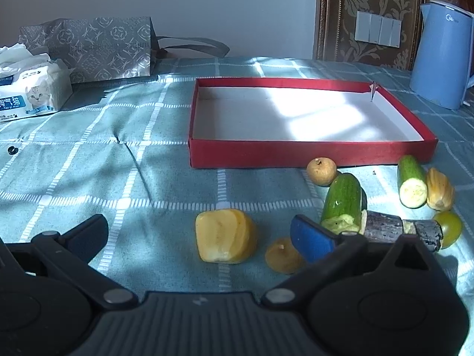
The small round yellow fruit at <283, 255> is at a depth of 17.1 centimetres.
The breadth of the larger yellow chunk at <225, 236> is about 4.4 centimetres.
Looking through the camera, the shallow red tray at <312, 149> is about 26.1 centimetres away.
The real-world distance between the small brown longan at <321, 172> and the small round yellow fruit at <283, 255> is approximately 10.6 centimetres.
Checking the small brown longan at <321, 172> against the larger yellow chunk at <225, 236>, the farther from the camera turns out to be the small brown longan.
